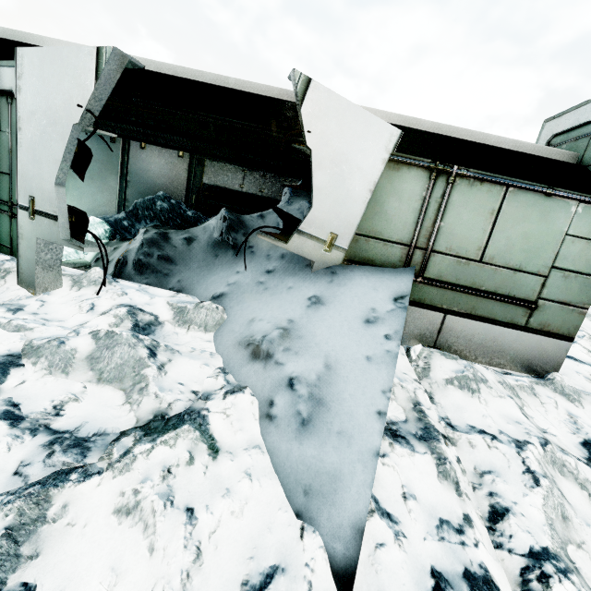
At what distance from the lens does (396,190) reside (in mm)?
3814

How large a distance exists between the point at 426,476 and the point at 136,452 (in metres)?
2.08

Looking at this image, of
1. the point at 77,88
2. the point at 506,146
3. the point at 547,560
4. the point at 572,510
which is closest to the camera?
the point at 547,560

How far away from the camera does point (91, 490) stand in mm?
1659

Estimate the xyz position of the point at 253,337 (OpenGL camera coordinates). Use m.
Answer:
(-0.45, -0.45, -3.14)

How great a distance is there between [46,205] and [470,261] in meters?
5.13

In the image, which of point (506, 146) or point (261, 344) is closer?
point (261, 344)

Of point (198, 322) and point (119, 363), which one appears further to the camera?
point (198, 322)

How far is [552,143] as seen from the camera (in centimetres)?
539

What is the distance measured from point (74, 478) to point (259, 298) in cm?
258

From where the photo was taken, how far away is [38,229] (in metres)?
3.33

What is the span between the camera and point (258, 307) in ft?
12.4

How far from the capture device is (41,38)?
4871mm

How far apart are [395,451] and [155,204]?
695 centimetres

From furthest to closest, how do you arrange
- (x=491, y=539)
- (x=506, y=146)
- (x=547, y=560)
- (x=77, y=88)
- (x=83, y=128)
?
(x=506, y=146) → (x=83, y=128) → (x=77, y=88) → (x=491, y=539) → (x=547, y=560)

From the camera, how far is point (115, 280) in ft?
14.0

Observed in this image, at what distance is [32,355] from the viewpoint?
8.31 feet

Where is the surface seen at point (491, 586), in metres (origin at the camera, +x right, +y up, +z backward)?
(1.08, -1.60, -1.62)

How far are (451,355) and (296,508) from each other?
2911 mm

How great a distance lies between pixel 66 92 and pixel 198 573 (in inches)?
158

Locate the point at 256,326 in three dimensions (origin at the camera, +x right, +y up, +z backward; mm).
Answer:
(-448, -353, -3373)

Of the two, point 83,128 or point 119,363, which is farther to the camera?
point 83,128

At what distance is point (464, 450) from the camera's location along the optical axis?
269 centimetres
